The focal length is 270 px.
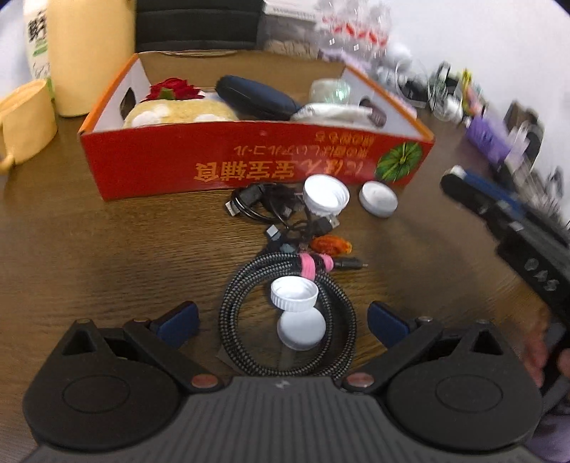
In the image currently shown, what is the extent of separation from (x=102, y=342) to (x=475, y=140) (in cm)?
72.7

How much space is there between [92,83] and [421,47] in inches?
30.38

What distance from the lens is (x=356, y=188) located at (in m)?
0.26

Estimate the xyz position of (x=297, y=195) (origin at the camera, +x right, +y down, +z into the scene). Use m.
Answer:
(0.012, -0.037, 0.227)

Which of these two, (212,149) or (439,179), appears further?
(439,179)

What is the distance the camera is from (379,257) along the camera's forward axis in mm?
216

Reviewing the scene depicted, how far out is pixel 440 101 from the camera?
0.58 metres

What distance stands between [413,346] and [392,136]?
0.657ft

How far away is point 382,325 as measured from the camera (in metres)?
0.12

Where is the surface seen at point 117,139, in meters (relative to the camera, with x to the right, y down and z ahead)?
(-0.115, -0.068, 0.149)

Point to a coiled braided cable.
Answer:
[246,317]

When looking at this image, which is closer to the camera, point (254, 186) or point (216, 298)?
point (216, 298)

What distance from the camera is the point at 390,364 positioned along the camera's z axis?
6.6cm

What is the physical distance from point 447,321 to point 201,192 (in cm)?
24.1

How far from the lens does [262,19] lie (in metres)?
0.34

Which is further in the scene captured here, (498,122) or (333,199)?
(498,122)

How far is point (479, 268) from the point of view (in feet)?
0.79

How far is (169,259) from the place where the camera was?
17.5 centimetres
